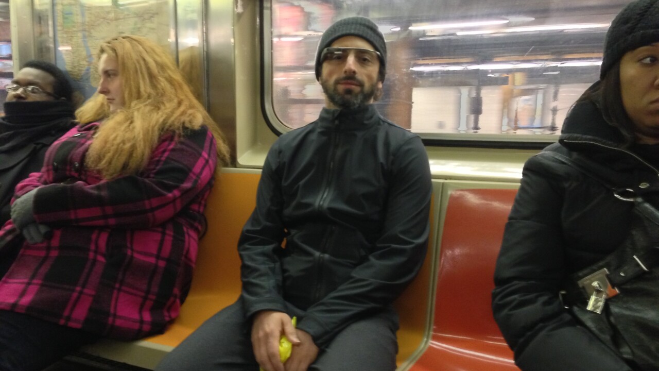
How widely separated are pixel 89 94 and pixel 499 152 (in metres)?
2.62

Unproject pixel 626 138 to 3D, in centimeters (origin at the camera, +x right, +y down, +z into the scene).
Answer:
(76, -12, 113)

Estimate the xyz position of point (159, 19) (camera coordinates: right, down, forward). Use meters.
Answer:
(-1.03, -1.00, 2.69)

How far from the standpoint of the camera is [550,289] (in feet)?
3.94

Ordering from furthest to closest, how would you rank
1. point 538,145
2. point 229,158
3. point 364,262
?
point 229,158, point 538,145, point 364,262

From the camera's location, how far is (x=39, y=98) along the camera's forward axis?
8.95 feet

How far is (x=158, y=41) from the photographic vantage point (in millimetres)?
2699

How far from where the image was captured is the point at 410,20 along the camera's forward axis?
7.61ft

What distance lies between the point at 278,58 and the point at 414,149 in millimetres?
1305

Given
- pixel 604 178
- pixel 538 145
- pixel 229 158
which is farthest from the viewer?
pixel 229 158

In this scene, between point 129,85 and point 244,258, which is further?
point 129,85

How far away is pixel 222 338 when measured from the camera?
1521mm

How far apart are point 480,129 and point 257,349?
1.52 meters

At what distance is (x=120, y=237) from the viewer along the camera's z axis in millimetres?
1863

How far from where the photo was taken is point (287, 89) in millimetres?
2697

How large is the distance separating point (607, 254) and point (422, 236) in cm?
60

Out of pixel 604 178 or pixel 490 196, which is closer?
pixel 604 178

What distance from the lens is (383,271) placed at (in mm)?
1525

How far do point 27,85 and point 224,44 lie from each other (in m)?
1.26

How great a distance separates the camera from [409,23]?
91.5 inches

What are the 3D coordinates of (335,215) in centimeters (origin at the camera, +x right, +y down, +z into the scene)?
(2, 11, 167)

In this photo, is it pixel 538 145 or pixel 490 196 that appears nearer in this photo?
pixel 490 196

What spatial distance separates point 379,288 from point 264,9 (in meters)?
1.90
